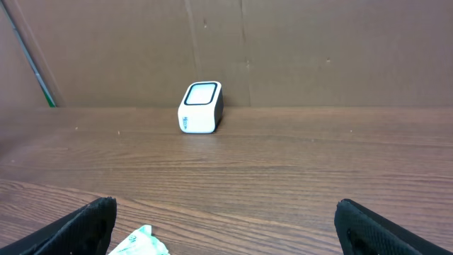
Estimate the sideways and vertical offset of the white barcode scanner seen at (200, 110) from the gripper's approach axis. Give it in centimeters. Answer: Shift 5.7 cm left and 11.1 cm down.
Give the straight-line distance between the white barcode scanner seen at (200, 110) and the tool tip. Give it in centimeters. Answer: Estimated at 43.3 cm.
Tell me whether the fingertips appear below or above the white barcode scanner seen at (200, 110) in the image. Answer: In the image, the fingertips are below the white barcode scanner seen at (200, 110).
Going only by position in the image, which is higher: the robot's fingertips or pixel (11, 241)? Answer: The robot's fingertips are higher in the image.
